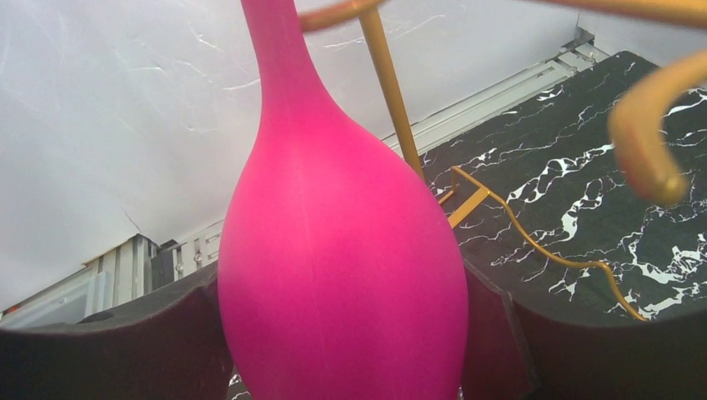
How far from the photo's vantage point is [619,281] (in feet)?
1.077

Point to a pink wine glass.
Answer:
(338, 251)

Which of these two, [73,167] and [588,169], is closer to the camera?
[588,169]

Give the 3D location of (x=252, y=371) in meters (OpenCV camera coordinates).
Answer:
(-0.025, 0.041, 0.087)

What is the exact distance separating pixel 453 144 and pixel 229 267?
431 millimetres

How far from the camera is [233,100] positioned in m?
0.446

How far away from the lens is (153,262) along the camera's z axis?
1.756 ft

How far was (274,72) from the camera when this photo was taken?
6.8 cm

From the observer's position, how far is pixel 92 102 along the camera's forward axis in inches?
15.30

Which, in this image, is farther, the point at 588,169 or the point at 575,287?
the point at 588,169

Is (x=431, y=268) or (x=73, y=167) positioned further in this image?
(x=73, y=167)

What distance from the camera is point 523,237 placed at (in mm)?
378

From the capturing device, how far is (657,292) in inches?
12.39

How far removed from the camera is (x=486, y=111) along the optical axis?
0.513 m

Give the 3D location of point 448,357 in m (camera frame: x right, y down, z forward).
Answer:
(0.023, 0.037, 0.088)

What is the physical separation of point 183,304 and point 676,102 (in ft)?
1.810

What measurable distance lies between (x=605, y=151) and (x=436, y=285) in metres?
0.425
